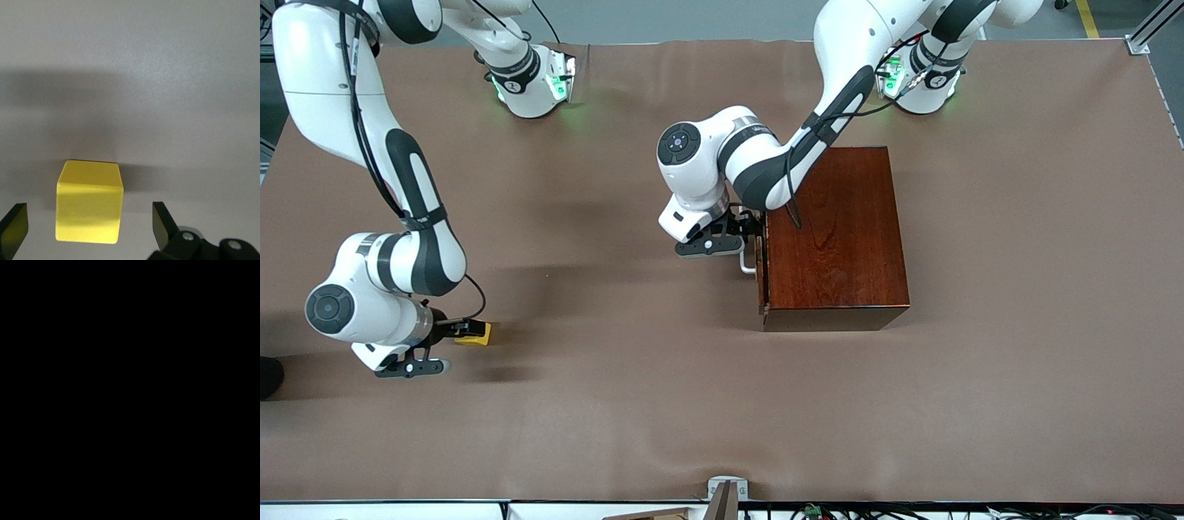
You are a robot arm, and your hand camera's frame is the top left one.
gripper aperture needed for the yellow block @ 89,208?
1.9 inches
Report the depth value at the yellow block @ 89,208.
6.3 inches
